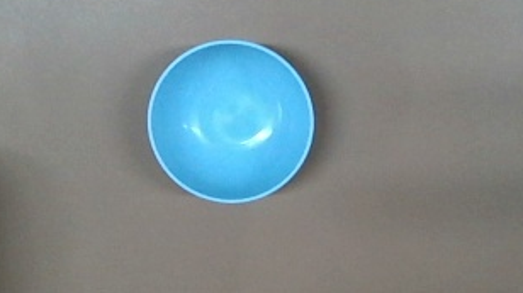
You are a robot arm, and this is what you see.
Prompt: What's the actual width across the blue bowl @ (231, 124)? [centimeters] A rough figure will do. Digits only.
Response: 14

